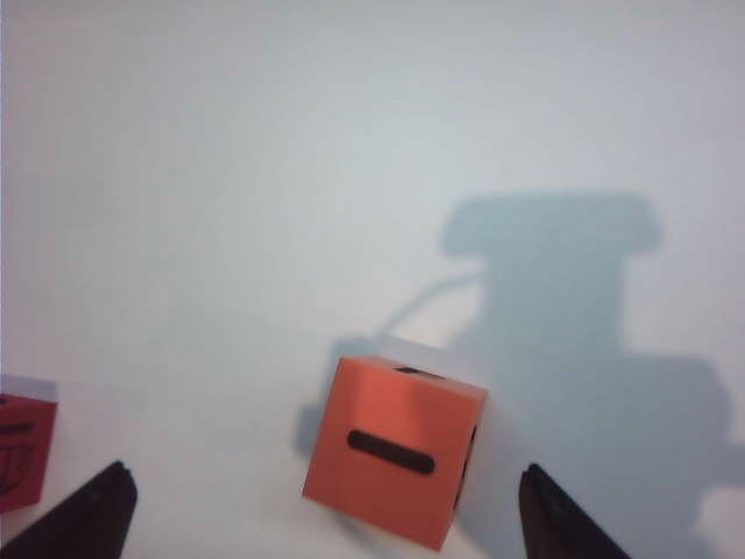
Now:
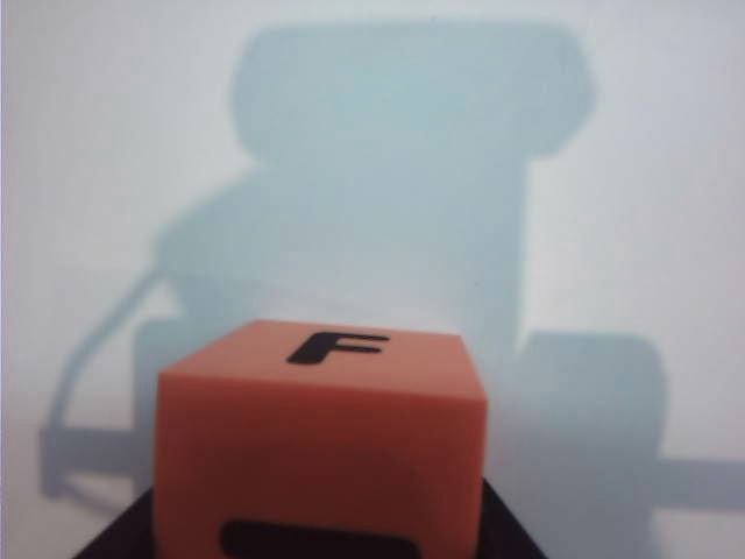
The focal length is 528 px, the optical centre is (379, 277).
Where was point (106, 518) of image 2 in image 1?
[292, 473]
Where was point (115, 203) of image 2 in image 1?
[321, 296]
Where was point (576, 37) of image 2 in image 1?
[568, 222]
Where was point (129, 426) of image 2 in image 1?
[312, 419]
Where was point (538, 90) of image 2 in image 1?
[547, 248]
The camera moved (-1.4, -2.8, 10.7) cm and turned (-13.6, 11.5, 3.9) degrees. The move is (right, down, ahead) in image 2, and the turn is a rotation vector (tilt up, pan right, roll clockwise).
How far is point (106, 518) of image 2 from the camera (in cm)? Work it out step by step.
In image 1: (292, 473)
Lens distortion: small
Without the rotation = (292, 473) rotated by (13.6, -11.5, -3.9) degrees = (196, 355)
Disparity in y = 355 − 518 = -163 px
Pixels from centre = 355 − 277 = 78 px
Depth = (focal length × move down − pixels from centre × move ahead) ÷ disparity = (528 × (-2.8) − 78 × 10.7) ÷ (-163) = (-1478.4 − 834.6) ÷ (-163) = -2313 ÷ (-163) = 14.2 cm
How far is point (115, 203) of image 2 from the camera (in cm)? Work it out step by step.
In image 1: (321, 296)
Lens distortion: small
Without the rotation = (321, 296) rotated by (13.6, -11.5, -3.9) degrees = (204, 175)
Disparity in x = 204 − 115 = 89 px
Pixels from centre = 204 − 379 = -175 px
Depth = (focal length × move right − pixels from centre × move ahead) ÷ disparity = (528 × (-1.4) − (-175) × 10.7) ÷ 89 = (-739.2 − (-1872.5)) ÷ 89 = 1133.3 ÷ 89 = 12.7 cm
